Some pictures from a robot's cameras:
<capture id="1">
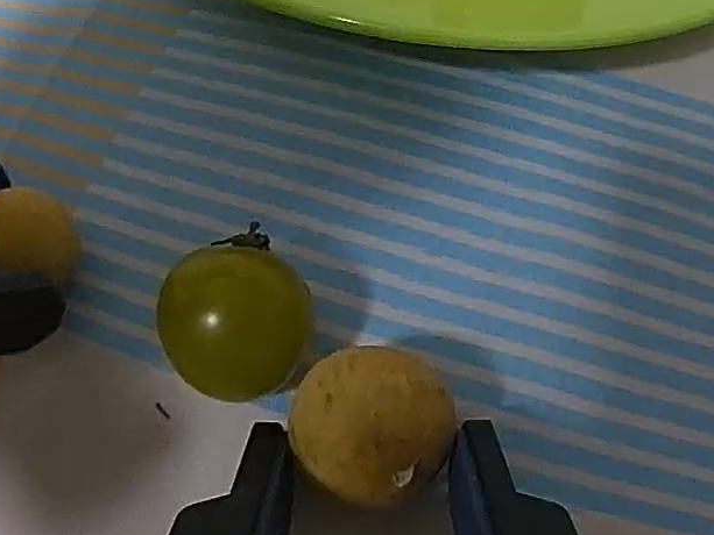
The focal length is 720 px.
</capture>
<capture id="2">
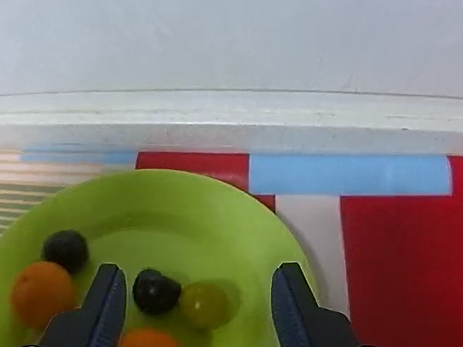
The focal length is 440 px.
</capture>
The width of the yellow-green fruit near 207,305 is 1 in.
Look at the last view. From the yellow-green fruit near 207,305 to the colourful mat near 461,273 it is 7 in.
